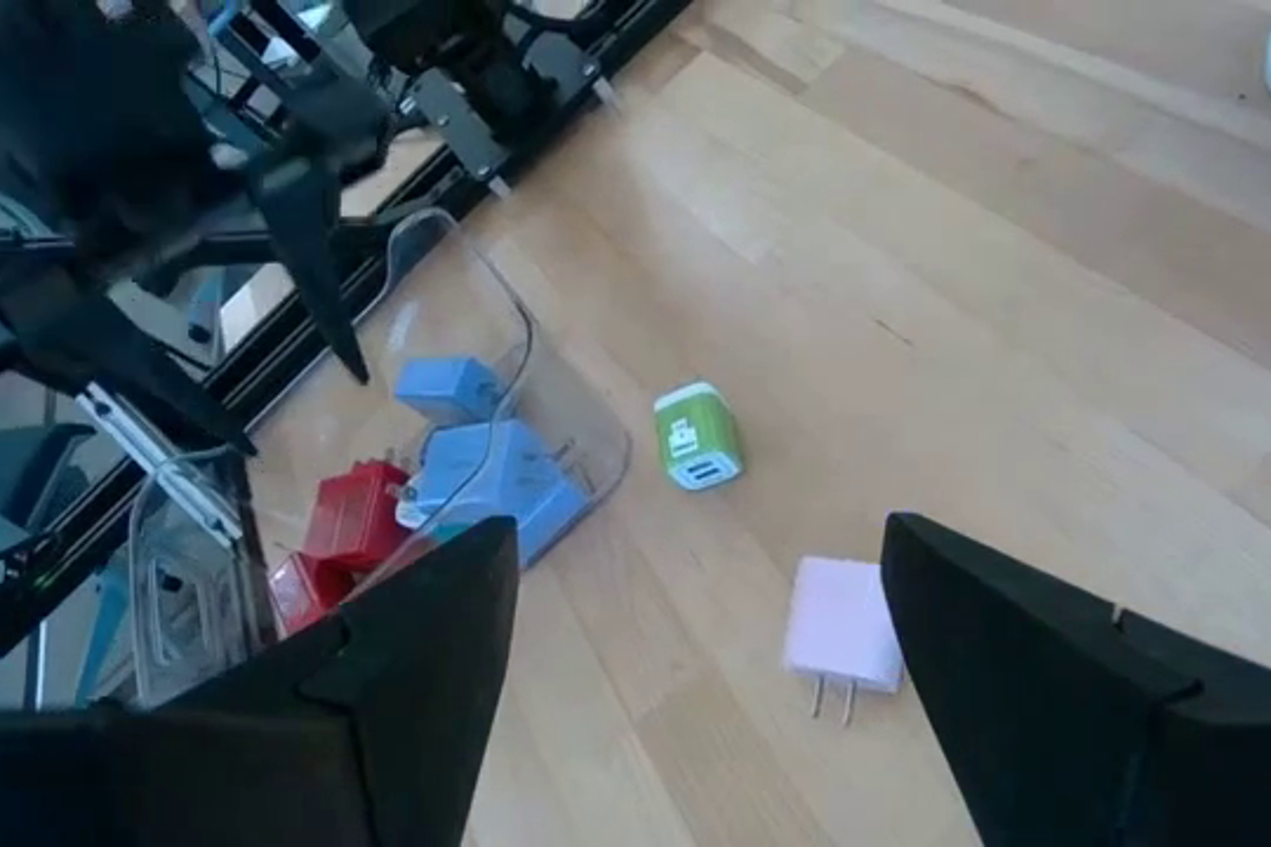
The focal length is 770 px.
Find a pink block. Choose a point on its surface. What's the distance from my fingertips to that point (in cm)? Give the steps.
Where the fingertips would meet: pixel (711, 549), depth ≈ 10.9 cm
Pink block: pixel (846, 629), depth ≈ 28.8 cm
Forward = object depth - fingertip depth = 28.8 - 10.9 = 17.9 cm
Right of the fingertips ≈ 6.8 cm
Down from the fingertips ≈ 6.1 cm
Straight-line distance = sqrt(forward^2 + right^2 + down^2) = sqrt(17.9^2 + 6.8^2 + 6.1^2) = 20.1 cm
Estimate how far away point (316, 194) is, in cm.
28.1
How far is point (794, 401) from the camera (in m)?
0.375
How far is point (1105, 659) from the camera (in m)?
0.064
